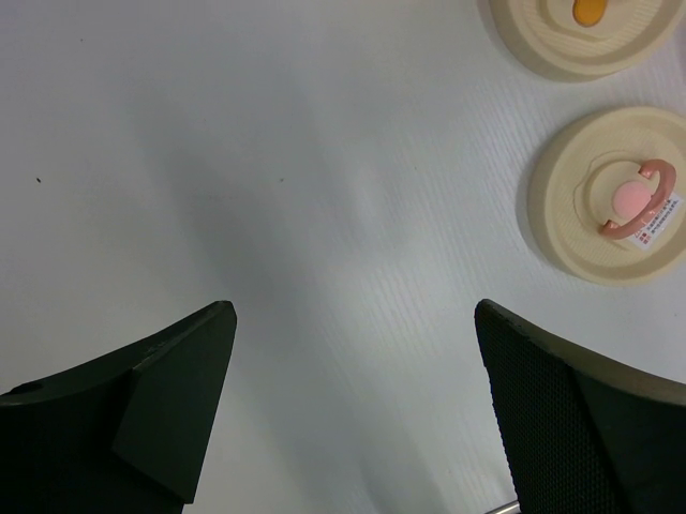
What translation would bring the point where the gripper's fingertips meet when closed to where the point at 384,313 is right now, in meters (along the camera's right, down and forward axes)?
(0.024, 0.019, 0.139)

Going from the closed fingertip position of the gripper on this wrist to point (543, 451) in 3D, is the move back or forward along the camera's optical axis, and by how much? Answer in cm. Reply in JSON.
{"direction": "back", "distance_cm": 5.4}

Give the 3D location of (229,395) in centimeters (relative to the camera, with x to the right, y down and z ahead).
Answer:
(-8.4, 9.7, 29.4)

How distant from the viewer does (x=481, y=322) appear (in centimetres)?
14.3

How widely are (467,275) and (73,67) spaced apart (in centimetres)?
27.9

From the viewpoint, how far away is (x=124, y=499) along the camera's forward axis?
0.083m

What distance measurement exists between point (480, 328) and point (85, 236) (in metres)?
0.250

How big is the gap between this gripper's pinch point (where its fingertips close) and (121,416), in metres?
0.083

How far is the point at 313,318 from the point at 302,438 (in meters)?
0.093

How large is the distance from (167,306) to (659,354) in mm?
355

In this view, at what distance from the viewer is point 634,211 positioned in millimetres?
262

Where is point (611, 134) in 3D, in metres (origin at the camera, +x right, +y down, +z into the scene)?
(0.164, -0.077, 0.259)

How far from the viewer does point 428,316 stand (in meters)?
0.290

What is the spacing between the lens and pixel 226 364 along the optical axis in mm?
141

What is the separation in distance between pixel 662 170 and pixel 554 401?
0.730 ft

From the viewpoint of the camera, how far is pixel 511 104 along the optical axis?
0.869ft

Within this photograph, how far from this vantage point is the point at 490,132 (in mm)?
268

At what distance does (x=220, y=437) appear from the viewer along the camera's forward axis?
300mm

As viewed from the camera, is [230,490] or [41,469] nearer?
[41,469]

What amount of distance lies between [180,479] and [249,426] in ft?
0.678

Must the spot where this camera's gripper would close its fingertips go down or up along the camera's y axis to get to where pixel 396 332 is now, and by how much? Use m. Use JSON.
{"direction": "down", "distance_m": 0.033}

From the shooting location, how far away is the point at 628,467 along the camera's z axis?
0.065m

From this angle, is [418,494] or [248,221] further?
[418,494]

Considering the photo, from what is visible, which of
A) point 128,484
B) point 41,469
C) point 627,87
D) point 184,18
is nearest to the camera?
point 41,469

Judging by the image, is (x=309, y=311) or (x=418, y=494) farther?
(x=418, y=494)

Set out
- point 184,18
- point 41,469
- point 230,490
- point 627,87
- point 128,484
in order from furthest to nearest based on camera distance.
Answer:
point 230,490 → point 627,87 → point 184,18 → point 128,484 → point 41,469

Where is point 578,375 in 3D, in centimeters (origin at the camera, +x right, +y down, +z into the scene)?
(4.5, 2.3, 8.1)
